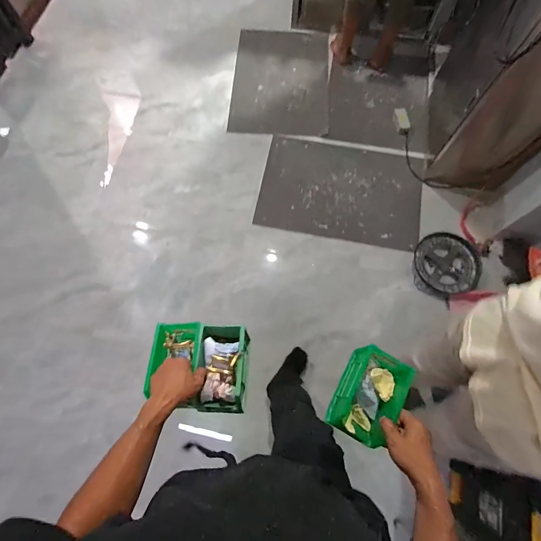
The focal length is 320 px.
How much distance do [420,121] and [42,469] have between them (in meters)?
2.446

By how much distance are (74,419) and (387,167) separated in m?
1.937

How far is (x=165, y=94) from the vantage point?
73.86 inches

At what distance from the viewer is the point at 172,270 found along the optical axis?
1.575 m

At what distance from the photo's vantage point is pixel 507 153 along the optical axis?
1.535 metres

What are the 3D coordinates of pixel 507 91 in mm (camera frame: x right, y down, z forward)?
(1070, -808, 1465)

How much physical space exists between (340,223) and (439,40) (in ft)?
3.963

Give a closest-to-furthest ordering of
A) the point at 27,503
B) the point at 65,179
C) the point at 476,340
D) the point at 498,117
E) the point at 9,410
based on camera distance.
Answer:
the point at 476,340 < the point at 27,503 < the point at 9,410 < the point at 498,117 < the point at 65,179

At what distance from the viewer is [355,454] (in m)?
1.096

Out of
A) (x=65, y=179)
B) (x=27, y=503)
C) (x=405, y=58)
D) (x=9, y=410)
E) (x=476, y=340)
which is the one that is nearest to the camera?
(x=476, y=340)

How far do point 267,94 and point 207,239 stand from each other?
38.75 inches

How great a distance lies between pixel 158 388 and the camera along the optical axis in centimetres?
55.7

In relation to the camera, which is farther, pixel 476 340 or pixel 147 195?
pixel 147 195

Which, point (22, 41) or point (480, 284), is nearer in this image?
point (480, 284)

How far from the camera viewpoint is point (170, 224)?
1.664 m

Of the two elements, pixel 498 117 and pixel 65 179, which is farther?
pixel 65 179

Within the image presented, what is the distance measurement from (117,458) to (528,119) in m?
1.911

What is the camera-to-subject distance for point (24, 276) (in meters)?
1.447

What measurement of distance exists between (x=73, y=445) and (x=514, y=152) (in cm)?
233.8

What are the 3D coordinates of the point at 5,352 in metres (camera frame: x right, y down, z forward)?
(-1.179, 0.364, 1.380)

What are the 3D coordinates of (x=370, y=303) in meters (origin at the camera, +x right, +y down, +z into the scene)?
(0.459, 0.153, 1.470)

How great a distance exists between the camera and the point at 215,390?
24.89 inches

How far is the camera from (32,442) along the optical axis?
1274mm
